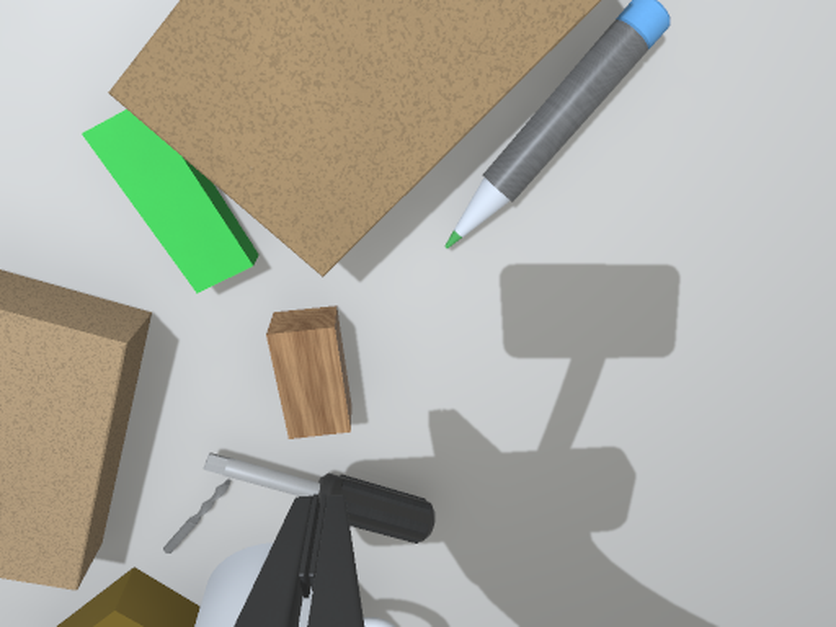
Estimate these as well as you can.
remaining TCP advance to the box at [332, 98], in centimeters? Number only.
9.8
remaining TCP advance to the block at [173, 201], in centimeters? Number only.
11.4
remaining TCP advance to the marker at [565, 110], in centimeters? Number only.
12.5
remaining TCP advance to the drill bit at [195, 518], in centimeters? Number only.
10.8
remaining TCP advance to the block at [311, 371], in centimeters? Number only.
10.3
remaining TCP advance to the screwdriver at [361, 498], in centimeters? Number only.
10.3
